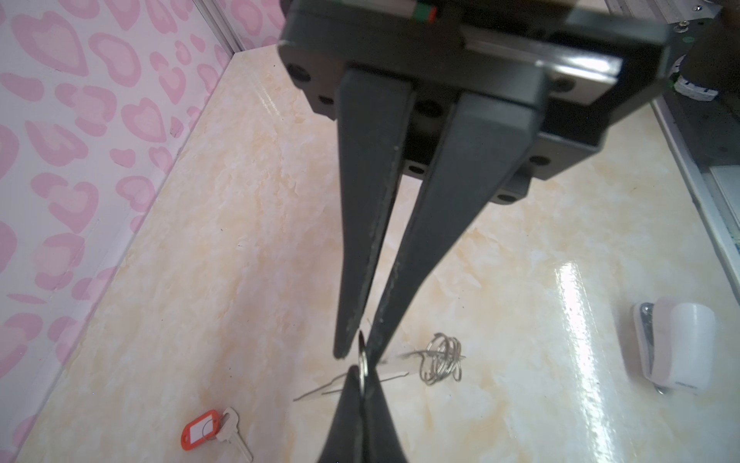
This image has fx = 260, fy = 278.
The distance separating the orange-tagged key @ (201, 428) from the fingertips is 27.0 cm.
